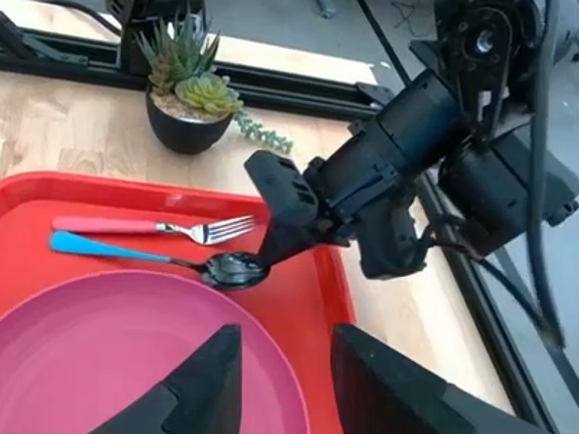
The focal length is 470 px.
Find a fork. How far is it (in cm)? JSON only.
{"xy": [213, 232], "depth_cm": 46.8}
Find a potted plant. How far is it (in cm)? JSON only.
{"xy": [190, 100], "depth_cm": 49.3}
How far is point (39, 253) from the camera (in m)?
0.413
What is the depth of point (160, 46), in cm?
49.7
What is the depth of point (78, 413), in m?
0.330
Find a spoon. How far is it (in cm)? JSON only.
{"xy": [229, 271], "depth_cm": 42.3}
